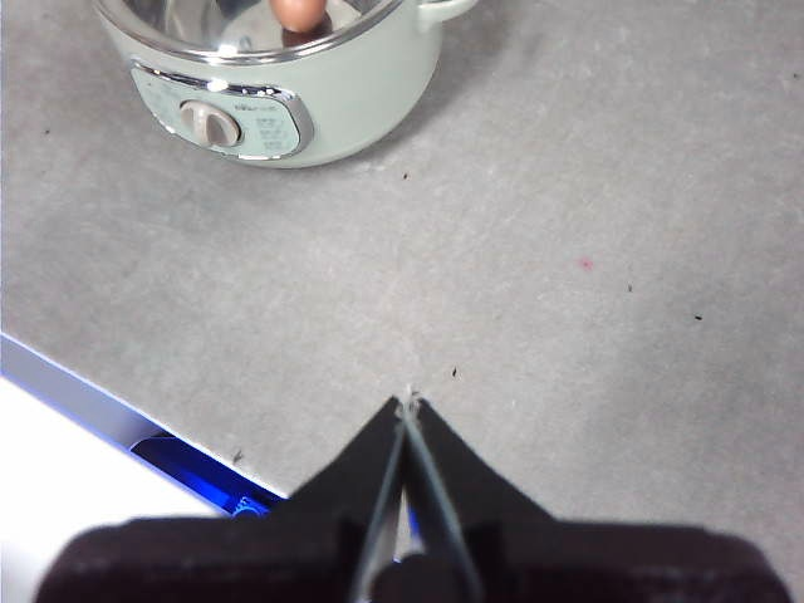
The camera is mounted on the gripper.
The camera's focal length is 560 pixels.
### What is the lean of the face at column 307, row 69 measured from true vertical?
9°.

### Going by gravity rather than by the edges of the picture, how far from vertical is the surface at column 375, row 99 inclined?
3°.

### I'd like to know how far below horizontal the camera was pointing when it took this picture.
73°.

